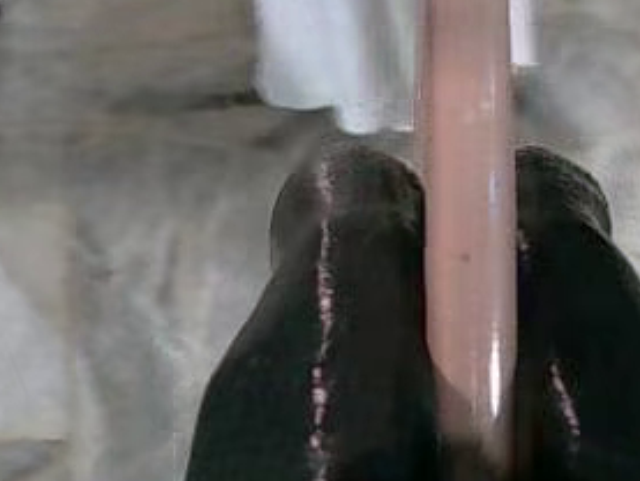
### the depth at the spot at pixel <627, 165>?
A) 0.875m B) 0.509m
A)

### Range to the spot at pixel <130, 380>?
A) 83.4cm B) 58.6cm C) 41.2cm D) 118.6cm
A)

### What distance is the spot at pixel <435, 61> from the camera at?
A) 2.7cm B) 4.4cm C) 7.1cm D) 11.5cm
C)

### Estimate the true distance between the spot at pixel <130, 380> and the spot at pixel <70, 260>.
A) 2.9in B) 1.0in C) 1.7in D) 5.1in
D)

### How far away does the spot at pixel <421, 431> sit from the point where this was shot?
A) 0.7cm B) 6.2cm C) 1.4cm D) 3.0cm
B)

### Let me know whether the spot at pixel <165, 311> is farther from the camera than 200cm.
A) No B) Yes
A)

